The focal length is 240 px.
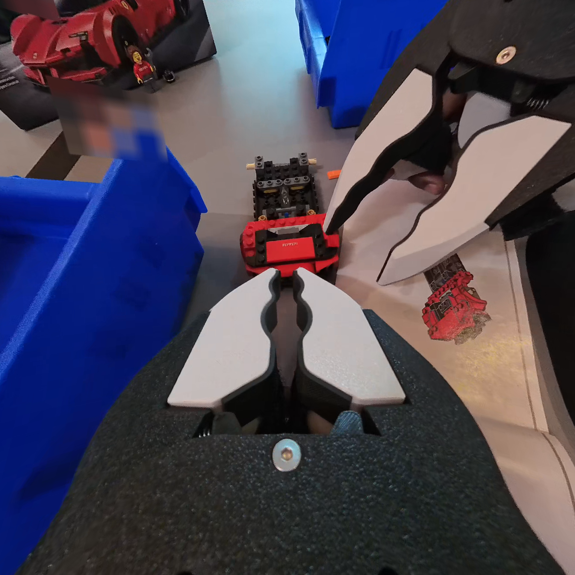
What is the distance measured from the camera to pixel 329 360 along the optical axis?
0.245 ft

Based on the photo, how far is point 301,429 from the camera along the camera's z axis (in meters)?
0.144

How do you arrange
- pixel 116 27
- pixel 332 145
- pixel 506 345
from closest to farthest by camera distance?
pixel 506 345 < pixel 332 145 < pixel 116 27

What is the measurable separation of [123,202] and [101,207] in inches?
0.49

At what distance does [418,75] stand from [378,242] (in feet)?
0.329

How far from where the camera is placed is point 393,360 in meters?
0.074

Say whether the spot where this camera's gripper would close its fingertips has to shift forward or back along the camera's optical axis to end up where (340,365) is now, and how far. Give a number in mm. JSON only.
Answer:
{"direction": "back", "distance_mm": 71}

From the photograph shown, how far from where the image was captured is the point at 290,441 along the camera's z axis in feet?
0.171

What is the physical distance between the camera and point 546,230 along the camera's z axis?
0.573 ft

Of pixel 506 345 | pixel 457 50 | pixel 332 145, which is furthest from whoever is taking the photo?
pixel 332 145

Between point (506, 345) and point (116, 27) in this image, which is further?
point (116, 27)

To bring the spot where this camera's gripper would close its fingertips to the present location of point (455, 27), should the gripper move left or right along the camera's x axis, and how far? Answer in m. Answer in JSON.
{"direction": "right", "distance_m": 0.076}

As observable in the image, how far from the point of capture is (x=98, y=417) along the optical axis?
101mm

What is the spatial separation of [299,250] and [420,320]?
0.311 feet

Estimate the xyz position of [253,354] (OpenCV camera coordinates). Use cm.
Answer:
(-1.1, 2.1, 7.7)

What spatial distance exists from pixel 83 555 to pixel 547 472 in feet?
0.598

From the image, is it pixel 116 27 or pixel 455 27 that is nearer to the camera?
pixel 455 27

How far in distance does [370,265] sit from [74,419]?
183mm

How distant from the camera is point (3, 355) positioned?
0.064 meters

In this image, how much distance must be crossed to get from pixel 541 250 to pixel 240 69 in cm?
38.6

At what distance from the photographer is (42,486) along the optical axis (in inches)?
3.18

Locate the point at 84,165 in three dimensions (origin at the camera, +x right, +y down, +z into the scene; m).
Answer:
(-0.219, -0.132, 0.260)

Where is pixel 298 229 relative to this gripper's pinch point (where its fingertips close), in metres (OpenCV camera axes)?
(0.008, -0.035, 0.038)

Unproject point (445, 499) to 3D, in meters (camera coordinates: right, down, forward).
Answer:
(0.029, 0.038, 0.043)

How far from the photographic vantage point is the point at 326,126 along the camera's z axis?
10.18 inches

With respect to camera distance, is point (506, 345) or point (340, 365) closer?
point (340, 365)

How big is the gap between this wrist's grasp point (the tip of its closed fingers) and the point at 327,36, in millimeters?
373
